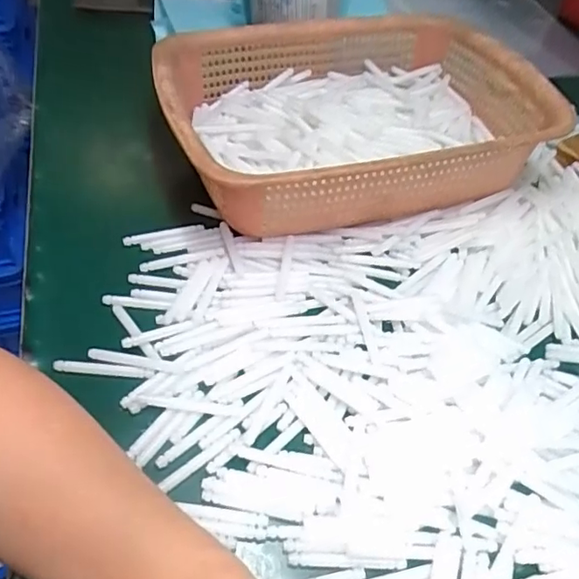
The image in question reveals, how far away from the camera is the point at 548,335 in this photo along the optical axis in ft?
1.25

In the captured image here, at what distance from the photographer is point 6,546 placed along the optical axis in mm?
243

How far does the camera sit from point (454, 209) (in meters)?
0.44

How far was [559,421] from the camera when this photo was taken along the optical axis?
33.2cm

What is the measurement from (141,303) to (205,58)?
0.737 feet

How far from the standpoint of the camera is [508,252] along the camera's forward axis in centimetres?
41.1

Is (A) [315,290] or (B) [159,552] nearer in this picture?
(B) [159,552]

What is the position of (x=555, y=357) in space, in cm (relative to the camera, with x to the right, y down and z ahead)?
(17.5, 4.5, 37.1)

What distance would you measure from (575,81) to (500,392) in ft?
1.47

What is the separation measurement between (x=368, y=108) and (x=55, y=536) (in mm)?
379

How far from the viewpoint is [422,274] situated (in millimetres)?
405

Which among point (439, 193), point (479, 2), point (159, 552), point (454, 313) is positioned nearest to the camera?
point (159, 552)

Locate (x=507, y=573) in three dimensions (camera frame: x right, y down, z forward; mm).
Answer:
(108, 141, 279)

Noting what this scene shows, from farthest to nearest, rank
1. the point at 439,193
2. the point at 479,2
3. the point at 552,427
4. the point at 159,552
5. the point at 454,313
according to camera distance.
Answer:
the point at 479,2
the point at 439,193
the point at 454,313
the point at 552,427
the point at 159,552

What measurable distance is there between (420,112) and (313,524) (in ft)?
1.13

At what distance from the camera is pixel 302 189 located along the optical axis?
370 millimetres

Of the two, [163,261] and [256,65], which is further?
[256,65]

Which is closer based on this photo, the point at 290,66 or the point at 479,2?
the point at 290,66

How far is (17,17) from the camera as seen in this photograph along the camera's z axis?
0.86m

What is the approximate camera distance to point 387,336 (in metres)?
0.37

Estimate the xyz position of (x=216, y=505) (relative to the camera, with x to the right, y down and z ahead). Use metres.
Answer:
(-0.038, 0.113, 0.293)

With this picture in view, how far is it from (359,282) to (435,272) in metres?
0.06

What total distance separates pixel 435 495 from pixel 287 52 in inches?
15.13
